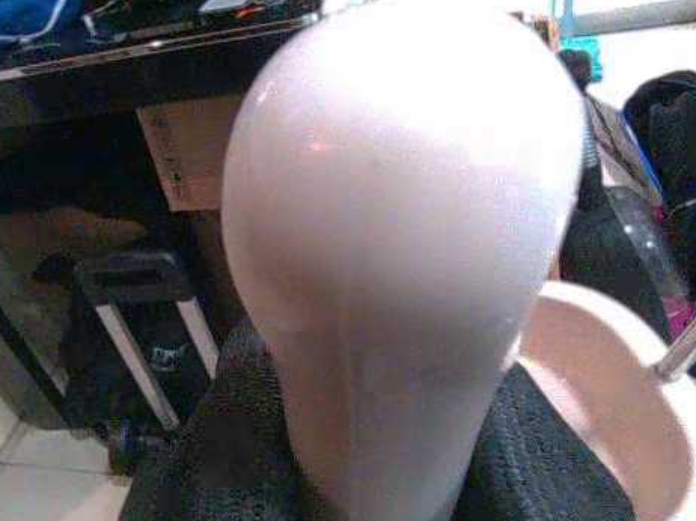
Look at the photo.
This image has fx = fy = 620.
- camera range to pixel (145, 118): 802 millimeters
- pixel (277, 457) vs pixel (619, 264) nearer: Pixel (277, 457)
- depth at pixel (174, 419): 994 millimeters
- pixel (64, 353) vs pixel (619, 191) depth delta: 146 millimeters
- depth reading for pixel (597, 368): 528 millimeters
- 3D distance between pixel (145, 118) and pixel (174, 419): 488 millimeters
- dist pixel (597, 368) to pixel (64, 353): 940 millimeters
